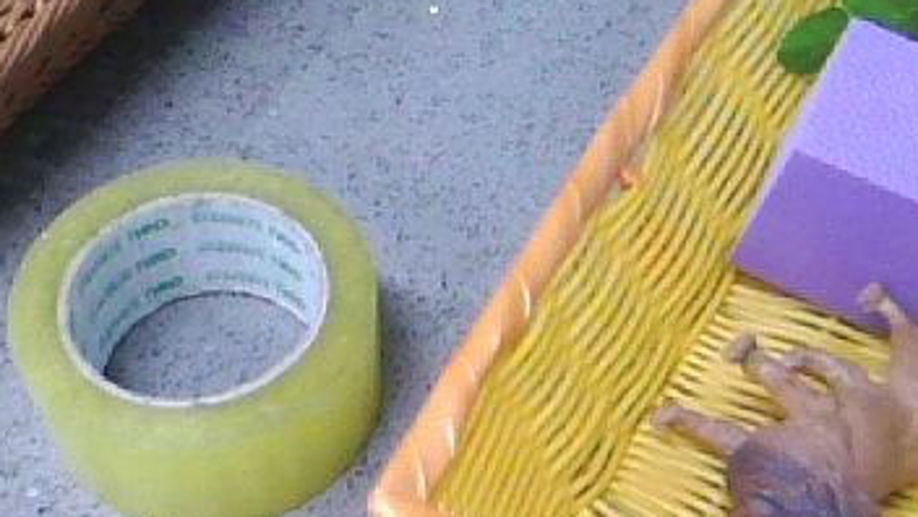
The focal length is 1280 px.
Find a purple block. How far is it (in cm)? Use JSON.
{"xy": [895, 171], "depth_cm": 36.5}
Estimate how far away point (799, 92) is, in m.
0.44
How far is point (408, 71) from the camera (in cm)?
50.5
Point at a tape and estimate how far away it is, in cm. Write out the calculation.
Pixel: (189, 228)
Endpoints: (128, 179), (290, 504)
Apparent span = sqrt((290 - 128)^2 + (504 - 179)^2) = 363 px
Actual span ≈ 11.7 cm
Distance from the camera = focal length * actual span / apparent span = 1280 * 11.7 / 363 = 41.3 cm
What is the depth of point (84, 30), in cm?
49.2
